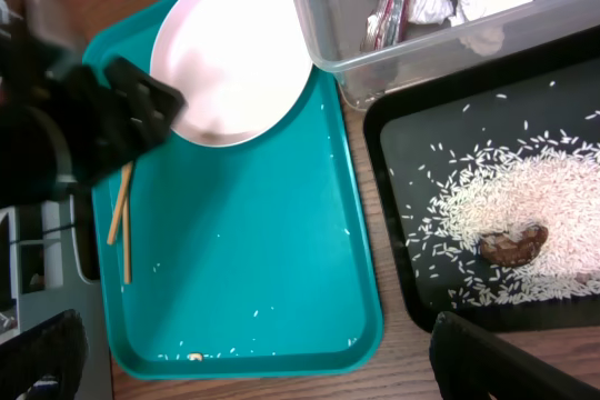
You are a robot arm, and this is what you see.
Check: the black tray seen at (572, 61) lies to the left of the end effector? No
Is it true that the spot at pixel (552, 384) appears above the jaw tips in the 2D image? No.
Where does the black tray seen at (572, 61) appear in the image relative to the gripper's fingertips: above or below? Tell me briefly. In the image, the black tray seen at (572, 61) is above the gripper's fingertips.
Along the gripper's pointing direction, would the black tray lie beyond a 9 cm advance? Yes
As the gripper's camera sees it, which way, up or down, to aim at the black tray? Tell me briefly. Up.
